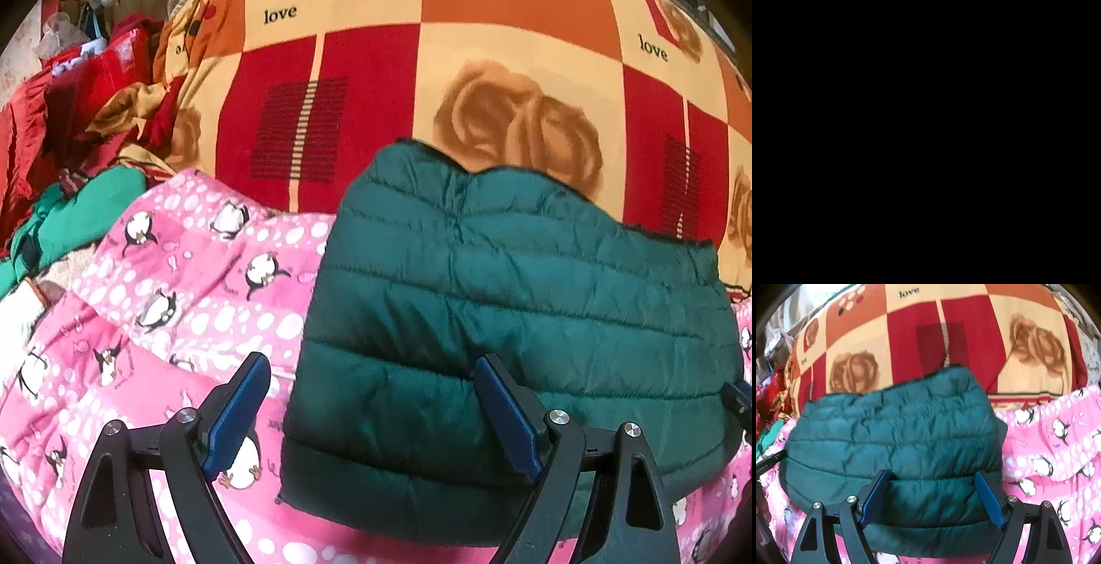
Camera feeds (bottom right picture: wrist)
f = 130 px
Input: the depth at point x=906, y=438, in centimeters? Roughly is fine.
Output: 14 cm
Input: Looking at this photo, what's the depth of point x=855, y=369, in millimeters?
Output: 282 mm
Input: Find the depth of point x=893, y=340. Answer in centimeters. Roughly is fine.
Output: 24 cm
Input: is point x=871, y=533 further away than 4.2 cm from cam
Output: Yes
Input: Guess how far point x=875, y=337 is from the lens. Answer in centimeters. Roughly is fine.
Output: 24 cm
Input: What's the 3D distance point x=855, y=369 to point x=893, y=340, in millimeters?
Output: 131 mm
